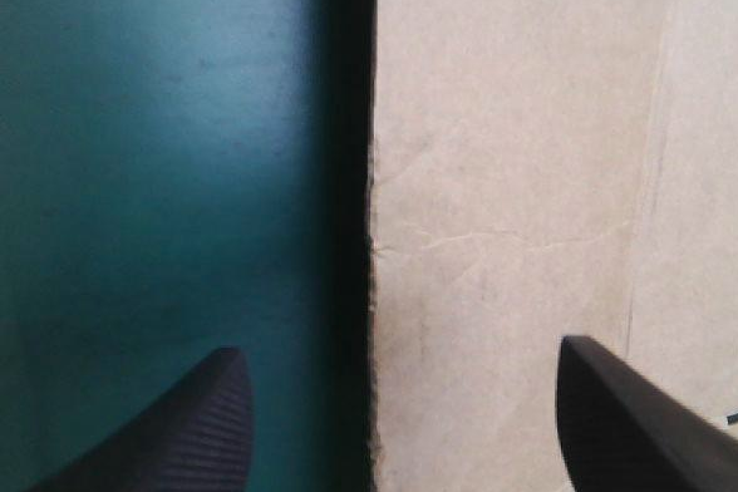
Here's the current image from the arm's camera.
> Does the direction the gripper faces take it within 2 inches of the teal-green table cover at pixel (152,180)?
Nope
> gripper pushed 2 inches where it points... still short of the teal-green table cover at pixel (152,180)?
Nope
